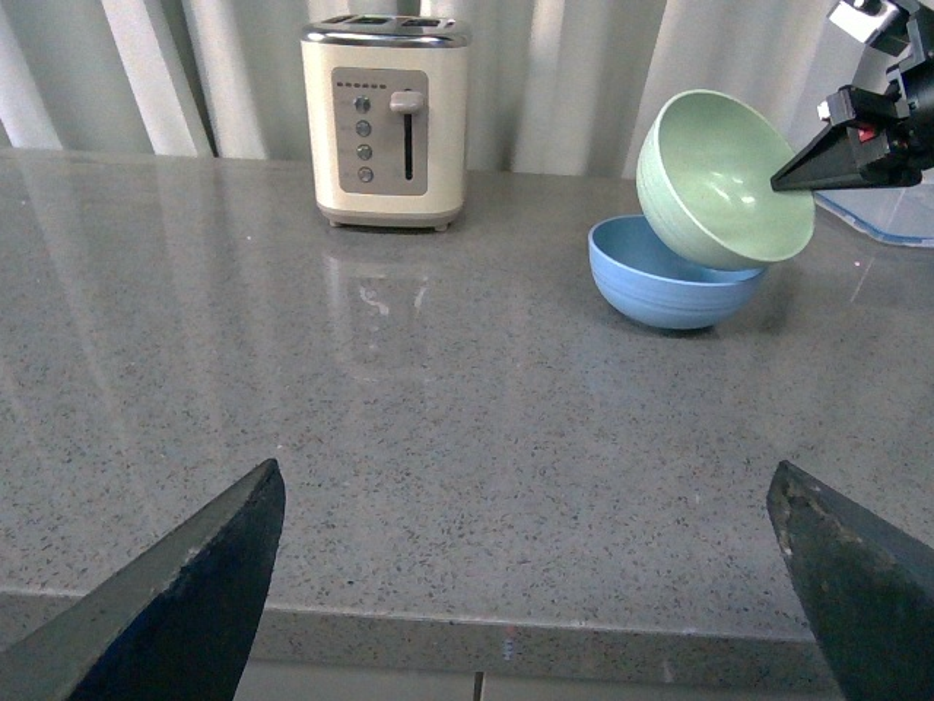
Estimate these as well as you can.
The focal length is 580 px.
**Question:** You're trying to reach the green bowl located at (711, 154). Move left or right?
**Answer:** Right

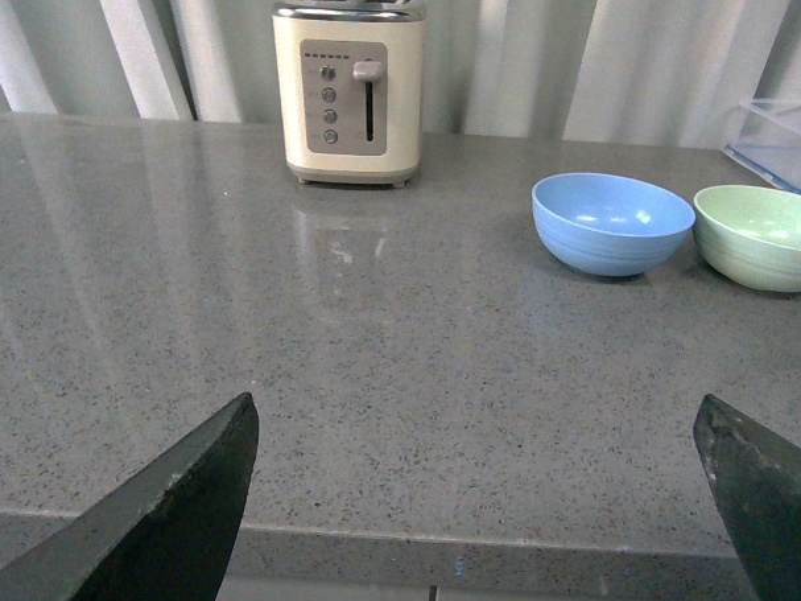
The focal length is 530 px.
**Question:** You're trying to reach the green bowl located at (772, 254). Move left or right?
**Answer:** Right

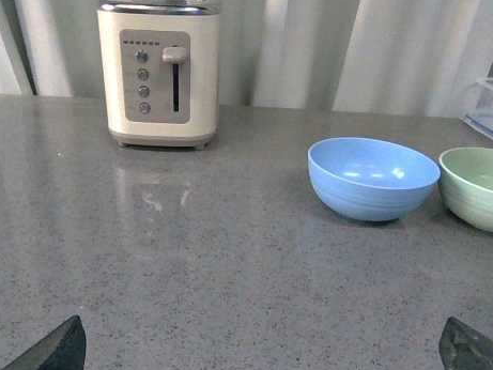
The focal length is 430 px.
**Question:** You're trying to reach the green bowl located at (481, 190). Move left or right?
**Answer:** Right

